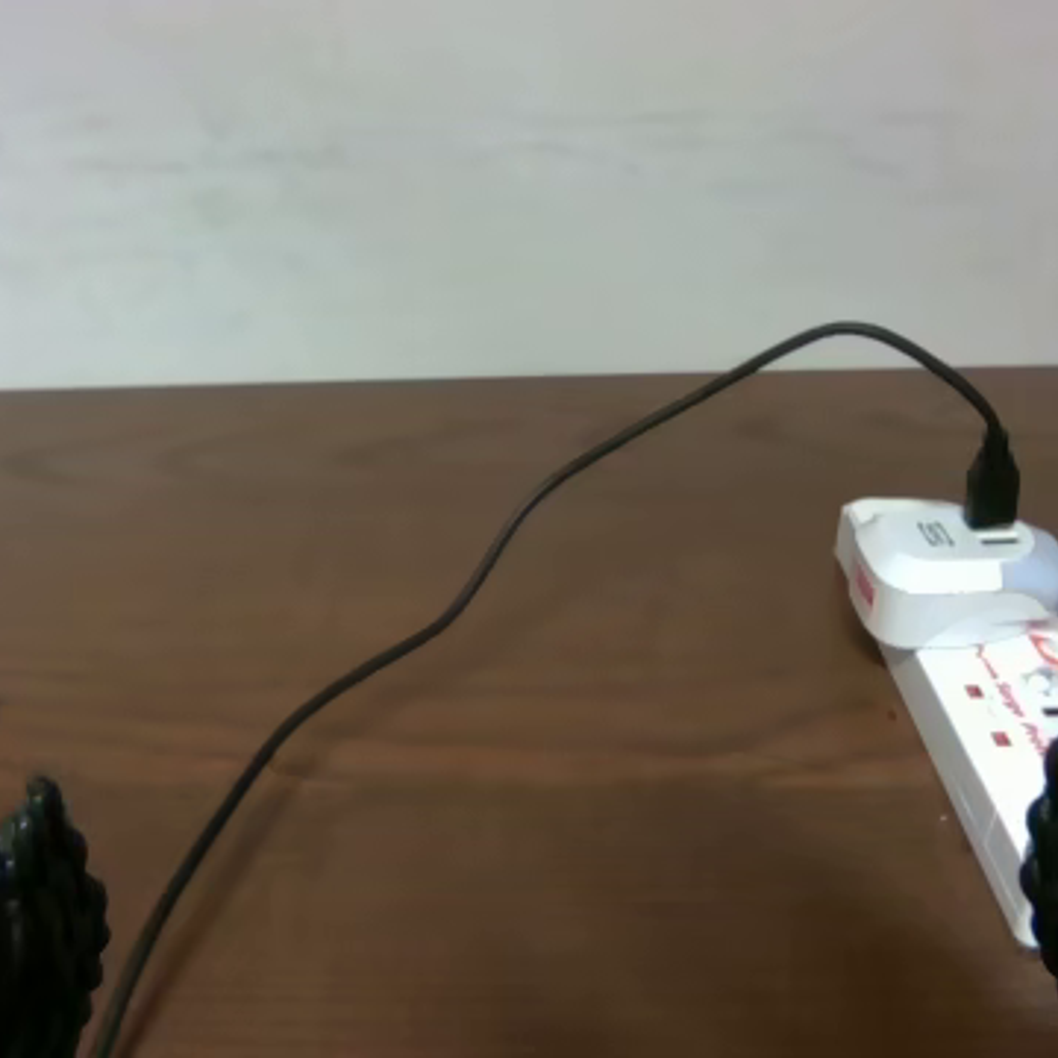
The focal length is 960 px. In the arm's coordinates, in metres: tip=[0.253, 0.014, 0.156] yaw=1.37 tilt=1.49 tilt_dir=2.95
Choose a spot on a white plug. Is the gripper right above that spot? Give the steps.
White plug: at (950, 586)
Spot straight below the gripper: below the image
Error right in the image: about 0.136 m
Error up in the image: about 0.206 m
Image right, in the arm's axes = (cos(yaw), sin(yaw)) = (cos(1.37), sin(1.37)) = (0.199, 0.980)
Image up, in the arm's axes = (-sin(yaw), cos(yaw)) = (-0.980, 0.199)
Move = error right * image right + error up * image up = 0.136 * (0.199, 0.980) + 0.206 * (-0.980, 0.199) = (-0.175, 0.174) m
Goal = tip + move = (0.253, 0.014) + (-0.175, 0.174) = (0.078, 0.188) m
Length of the move = sqrt((-0.175)^2 + 0.174^2) = 0.247 m
Lined up (within 0.02 m)? 0.247 >= 0.02, so no
